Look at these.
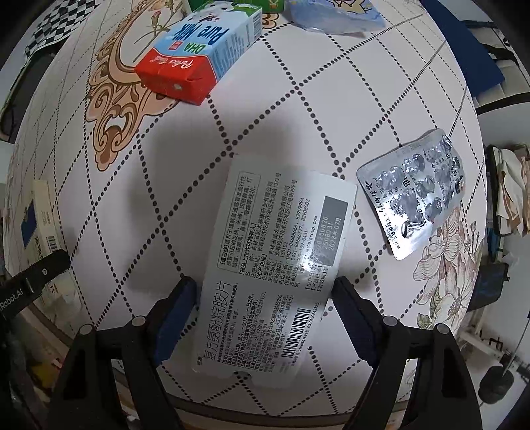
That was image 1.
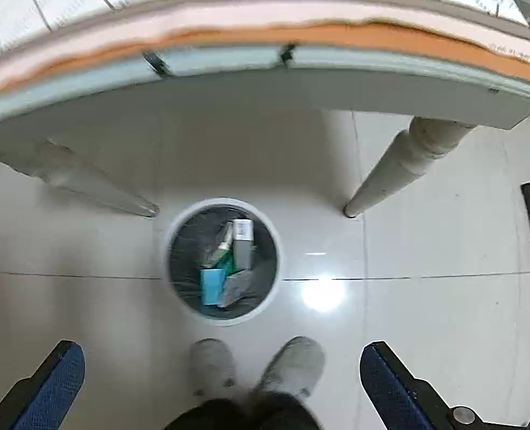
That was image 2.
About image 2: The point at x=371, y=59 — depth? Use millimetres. approximately 200mm
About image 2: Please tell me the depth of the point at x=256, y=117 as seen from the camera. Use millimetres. approximately 961mm
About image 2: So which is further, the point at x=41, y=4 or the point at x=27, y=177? the point at x=27, y=177
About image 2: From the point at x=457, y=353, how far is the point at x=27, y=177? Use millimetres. approximately 1529mm
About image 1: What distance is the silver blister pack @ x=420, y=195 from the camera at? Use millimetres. approximately 95mm
